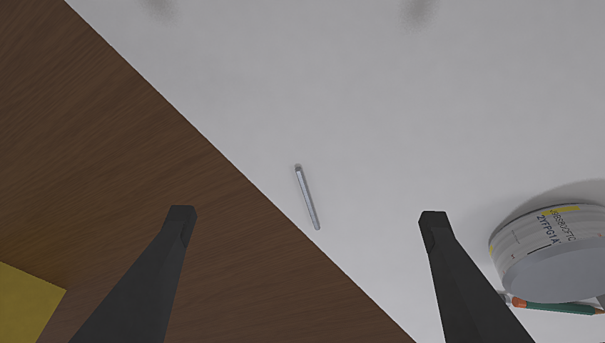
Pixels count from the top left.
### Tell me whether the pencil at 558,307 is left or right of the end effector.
Right.

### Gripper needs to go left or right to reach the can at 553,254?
Right.

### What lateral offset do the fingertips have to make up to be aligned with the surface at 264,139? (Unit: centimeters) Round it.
Left: 3 cm.

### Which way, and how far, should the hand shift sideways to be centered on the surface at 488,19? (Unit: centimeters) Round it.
Right: 8 cm.

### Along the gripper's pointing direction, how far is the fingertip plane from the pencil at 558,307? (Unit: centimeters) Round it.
6 cm.

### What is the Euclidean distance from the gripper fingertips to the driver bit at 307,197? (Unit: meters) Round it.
0.09 m.

